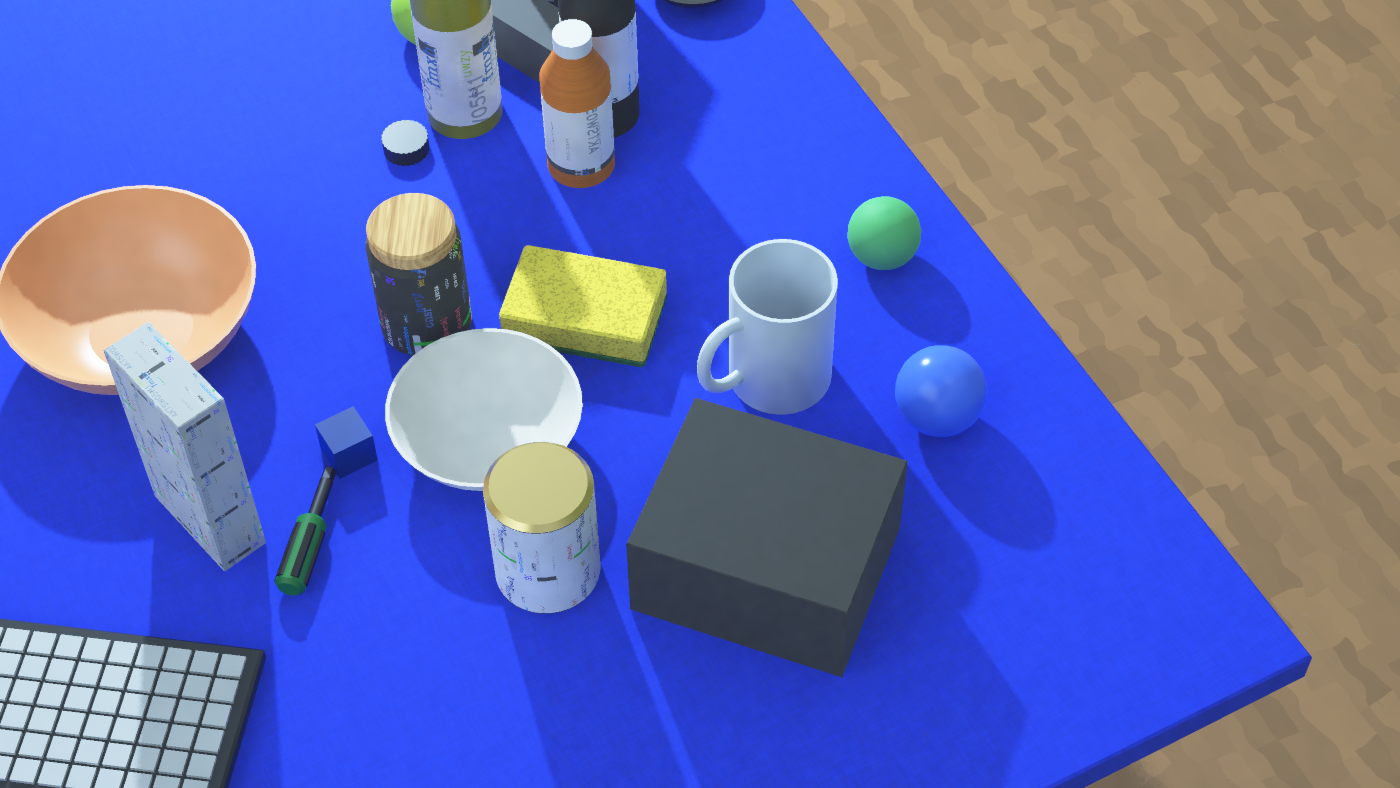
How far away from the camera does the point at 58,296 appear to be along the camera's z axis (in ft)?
5.70

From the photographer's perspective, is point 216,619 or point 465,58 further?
point 465,58

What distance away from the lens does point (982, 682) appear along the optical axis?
1549 millimetres

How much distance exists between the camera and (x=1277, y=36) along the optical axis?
314.4 cm

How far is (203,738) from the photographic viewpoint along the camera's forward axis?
1.51 meters

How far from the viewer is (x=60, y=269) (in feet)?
5.71

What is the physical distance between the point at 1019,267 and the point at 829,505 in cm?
142.2

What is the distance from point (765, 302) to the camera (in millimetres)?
1695

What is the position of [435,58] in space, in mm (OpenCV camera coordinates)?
(-207, -263, 1785)

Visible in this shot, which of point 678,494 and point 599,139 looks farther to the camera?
point 599,139

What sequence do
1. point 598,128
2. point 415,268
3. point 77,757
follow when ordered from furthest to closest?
point 598,128
point 415,268
point 77,757

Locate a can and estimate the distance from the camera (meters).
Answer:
(543,526), 1.498 meters

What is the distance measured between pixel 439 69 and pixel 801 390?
398 mm

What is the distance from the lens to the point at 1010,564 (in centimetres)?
160.6

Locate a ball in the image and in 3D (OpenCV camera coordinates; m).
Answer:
(884, 233), at (0.140, -0.122, 1.725)

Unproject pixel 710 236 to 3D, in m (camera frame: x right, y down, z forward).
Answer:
(0.008, -0.124, 1.790)

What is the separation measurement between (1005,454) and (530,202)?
43.5 centimetres

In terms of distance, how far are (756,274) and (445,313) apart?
0.23 m

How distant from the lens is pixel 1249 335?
283.1cm
